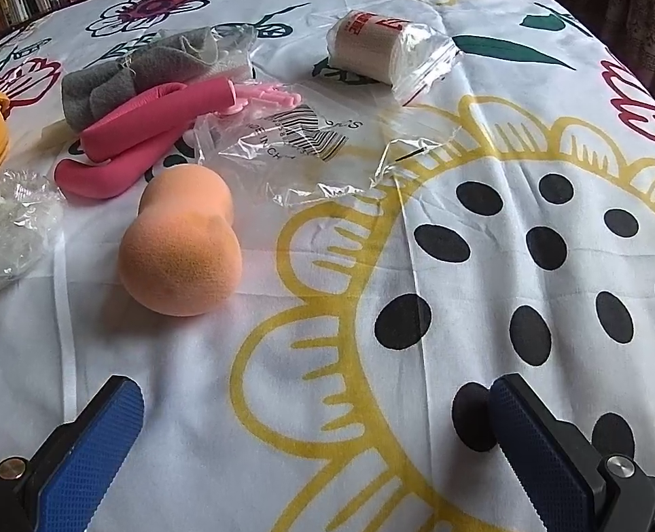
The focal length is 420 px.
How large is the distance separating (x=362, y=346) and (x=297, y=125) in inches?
3.73

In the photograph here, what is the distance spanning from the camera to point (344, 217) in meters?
0.157

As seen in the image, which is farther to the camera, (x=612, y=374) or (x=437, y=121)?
(x=437, y=121)

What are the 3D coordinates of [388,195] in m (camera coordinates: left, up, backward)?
(-0.024, 0.028, -0.163)

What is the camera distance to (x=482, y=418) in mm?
109

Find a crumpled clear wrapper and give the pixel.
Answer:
(6, 231)

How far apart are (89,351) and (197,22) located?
0.289 metres

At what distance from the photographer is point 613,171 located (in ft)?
0.549

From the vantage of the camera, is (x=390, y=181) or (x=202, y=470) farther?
(x=390, y=181)

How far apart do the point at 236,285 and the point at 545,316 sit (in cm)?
10.1

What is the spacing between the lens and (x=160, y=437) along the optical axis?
0.358 feet

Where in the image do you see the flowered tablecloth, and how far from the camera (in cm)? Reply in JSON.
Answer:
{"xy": [451, 458], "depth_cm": 10.3}

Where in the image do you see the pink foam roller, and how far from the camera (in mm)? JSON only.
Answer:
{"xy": [152, 132], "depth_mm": 165}

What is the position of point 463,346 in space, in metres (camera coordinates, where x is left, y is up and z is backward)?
(-0.042, -0.025, -0.123)

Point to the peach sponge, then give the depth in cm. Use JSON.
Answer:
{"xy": [181, 248], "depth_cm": 11.3}

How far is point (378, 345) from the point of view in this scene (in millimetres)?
125

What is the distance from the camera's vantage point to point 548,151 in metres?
0.175

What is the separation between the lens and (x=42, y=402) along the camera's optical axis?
114 millimetres

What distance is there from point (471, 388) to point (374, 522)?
0.156 ft

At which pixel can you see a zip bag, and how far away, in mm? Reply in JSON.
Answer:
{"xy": [376, 51], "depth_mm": 192}

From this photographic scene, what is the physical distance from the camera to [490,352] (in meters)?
0.121

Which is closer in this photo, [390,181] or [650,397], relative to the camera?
[650,397]
